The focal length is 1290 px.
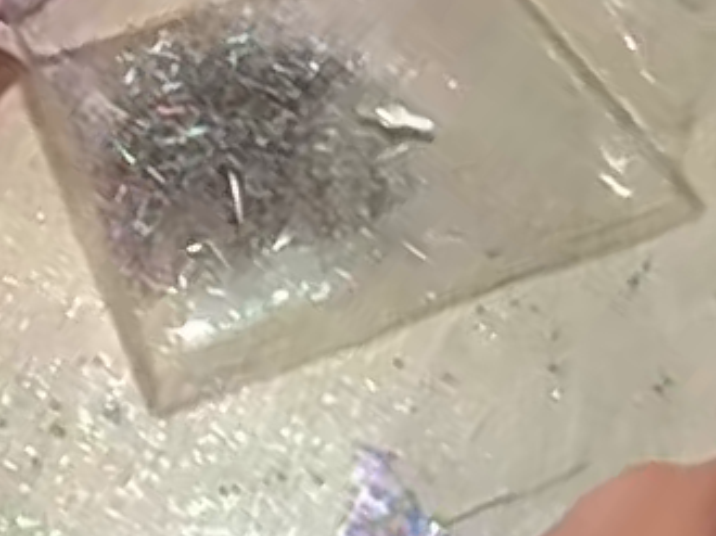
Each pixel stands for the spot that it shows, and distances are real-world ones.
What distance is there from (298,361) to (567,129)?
0.143m

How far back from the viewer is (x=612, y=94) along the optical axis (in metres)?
0.496

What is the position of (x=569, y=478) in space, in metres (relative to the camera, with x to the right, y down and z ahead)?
(0.064, 0.064, 0.405)

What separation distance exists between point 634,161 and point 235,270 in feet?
0.500

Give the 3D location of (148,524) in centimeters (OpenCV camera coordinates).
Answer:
(-6.3, 7.7, 39.3)

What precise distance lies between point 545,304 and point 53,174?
0.603 feet

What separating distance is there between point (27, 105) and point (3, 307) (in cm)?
9.5

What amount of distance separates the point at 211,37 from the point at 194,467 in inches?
7.43

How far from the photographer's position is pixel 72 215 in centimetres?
46.0

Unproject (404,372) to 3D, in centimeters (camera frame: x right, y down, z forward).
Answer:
(1.5, 3.4, 42.8)

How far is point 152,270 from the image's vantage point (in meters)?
0.444

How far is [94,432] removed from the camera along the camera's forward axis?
1.351 ft

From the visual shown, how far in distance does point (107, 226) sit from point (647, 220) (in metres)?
0.192

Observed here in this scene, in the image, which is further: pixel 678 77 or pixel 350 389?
pixel 678 77

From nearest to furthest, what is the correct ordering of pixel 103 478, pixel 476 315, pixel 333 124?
1. pixel 103 478
2. pixel 476 315
3. pixel 333 124

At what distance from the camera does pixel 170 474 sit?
1.323ft

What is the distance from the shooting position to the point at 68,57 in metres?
0.509

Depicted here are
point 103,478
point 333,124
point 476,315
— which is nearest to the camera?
point 103,478

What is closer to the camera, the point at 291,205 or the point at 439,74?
the point at 291,205

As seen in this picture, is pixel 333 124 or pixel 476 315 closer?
pixel 476 315

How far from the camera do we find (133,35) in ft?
1.685

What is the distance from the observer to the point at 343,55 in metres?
0.513

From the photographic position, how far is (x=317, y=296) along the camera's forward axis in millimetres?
440
